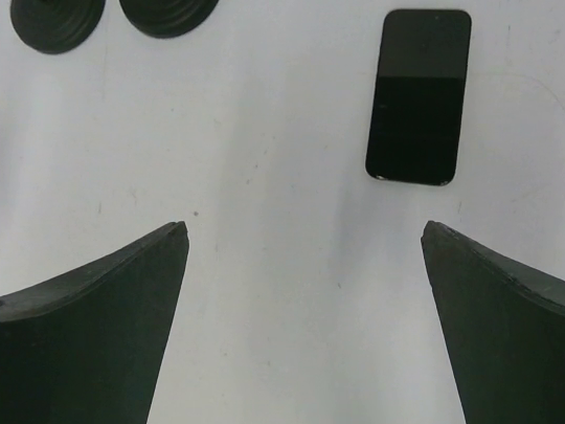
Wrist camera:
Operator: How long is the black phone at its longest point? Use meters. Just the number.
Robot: 0.148
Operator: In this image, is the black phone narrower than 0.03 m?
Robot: no
